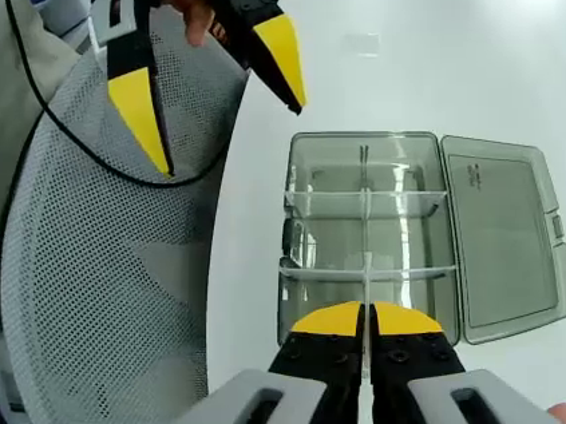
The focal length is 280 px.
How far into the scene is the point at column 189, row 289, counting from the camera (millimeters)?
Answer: approx. 255 mm
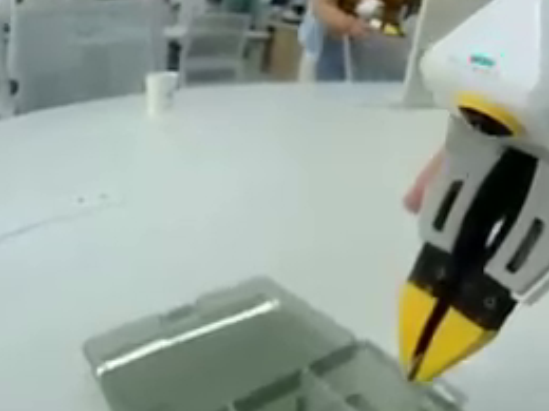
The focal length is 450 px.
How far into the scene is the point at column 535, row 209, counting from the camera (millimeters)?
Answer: approx. 167 mm
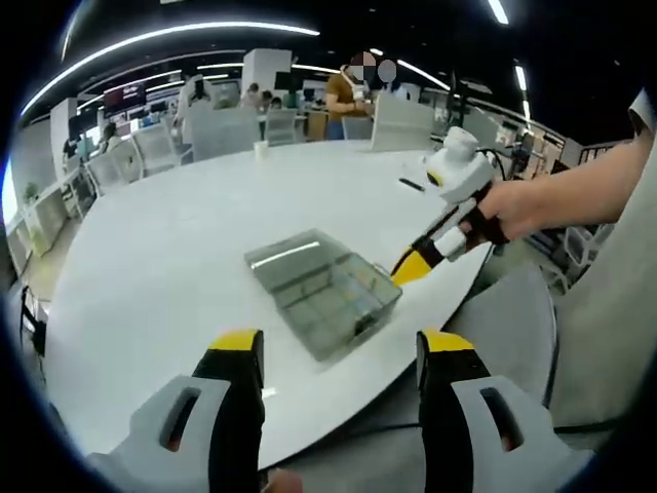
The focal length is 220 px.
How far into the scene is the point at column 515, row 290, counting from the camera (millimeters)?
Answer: approx. 250 mm
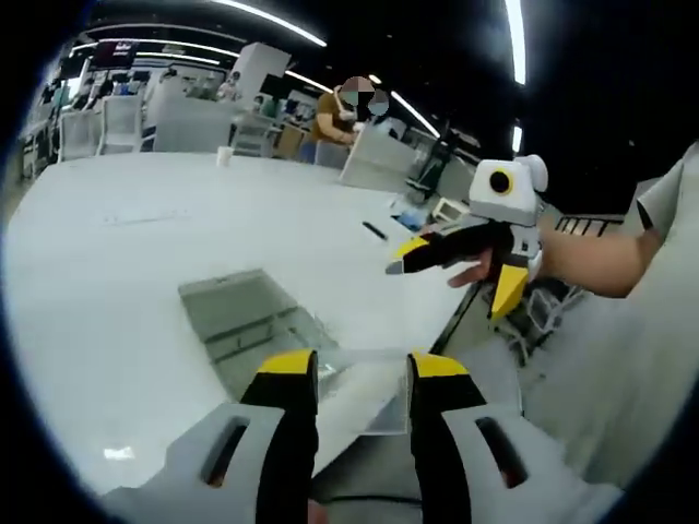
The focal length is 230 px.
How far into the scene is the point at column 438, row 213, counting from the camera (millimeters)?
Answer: approx. 1335 mm
